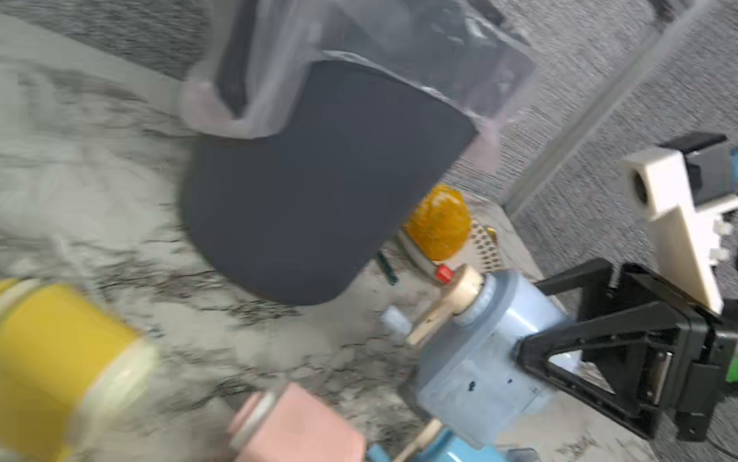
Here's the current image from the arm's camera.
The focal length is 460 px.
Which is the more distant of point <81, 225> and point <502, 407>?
point <81, 225>
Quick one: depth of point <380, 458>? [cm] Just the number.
34.5
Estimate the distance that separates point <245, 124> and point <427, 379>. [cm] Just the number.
19.1
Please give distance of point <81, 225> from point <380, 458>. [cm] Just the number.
27.7
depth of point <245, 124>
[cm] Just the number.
31.3
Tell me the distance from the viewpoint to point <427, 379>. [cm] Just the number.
24.7
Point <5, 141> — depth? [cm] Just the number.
38.2
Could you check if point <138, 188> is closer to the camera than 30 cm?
no
